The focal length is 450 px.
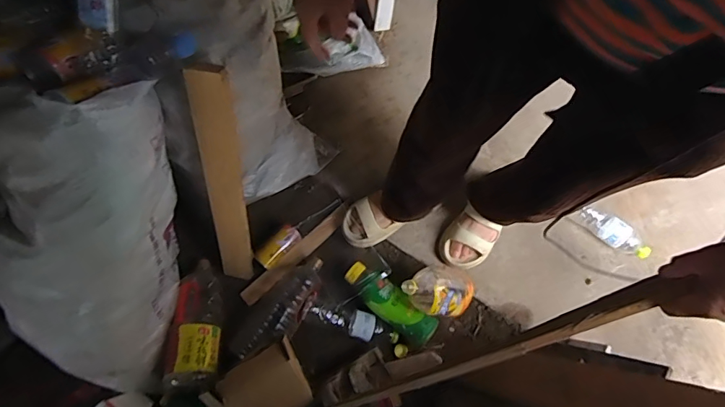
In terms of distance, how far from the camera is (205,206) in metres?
1.05

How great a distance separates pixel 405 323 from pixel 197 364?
44.7 centimetres

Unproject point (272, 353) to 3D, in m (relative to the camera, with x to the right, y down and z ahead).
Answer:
(-0.183, 0.305, 0.915)

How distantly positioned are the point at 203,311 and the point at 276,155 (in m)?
0.38

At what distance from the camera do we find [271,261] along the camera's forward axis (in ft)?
3.49

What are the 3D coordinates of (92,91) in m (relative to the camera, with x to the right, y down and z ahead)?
(-0.400, -0.166, 0.664)

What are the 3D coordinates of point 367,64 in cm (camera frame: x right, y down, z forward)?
(1.5, -37.4, 120.8)

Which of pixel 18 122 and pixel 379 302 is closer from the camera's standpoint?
pixel 18 122

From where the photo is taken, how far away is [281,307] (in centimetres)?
102.2

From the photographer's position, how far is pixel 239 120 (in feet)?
2.68

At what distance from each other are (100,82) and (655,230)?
1.22 meters

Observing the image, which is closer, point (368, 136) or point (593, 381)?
point (593, 381)

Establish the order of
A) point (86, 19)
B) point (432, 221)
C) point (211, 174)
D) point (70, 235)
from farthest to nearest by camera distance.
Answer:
point (432, 221) > point (211, 174) > point (70, 235) > point (86, 19)

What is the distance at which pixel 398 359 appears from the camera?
3.332 ft

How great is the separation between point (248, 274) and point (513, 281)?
0.65 meters

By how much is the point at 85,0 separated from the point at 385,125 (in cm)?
73.9

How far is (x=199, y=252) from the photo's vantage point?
3.540ft

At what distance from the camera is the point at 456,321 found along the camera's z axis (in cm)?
108.0

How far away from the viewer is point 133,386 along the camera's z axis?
3.184 ft

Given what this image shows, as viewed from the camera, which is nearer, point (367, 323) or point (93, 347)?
point (93, 347)

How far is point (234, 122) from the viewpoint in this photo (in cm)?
80.3

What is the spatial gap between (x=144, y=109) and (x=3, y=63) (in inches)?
8.28

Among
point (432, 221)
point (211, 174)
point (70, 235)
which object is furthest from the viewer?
point (432, 221)
